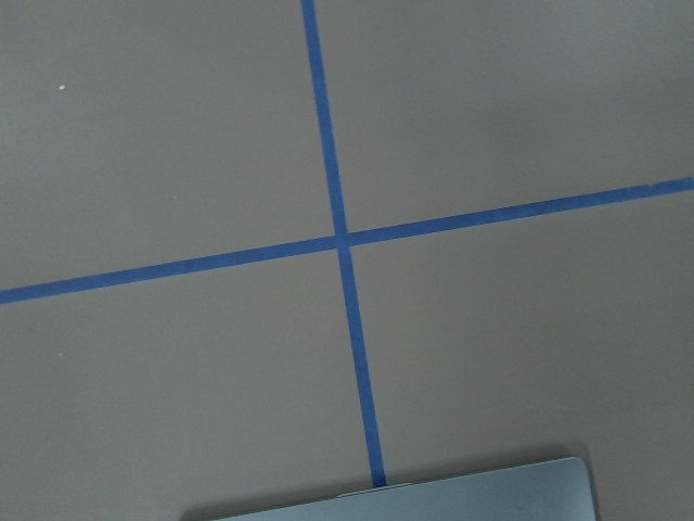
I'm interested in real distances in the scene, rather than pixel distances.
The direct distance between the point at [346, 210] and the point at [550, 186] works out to 15.5 centimetres.
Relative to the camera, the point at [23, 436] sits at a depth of 38.0 centimetres.
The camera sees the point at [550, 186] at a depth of 38.1 centimetres.
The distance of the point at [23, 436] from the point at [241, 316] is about 18.9 centimetres.
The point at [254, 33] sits 38.8 centimetres from the camera.
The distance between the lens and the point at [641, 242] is 37.9 centimetres.
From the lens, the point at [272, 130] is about 38.6 centimetres away.
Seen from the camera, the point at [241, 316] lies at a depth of 38.2 centimetres.
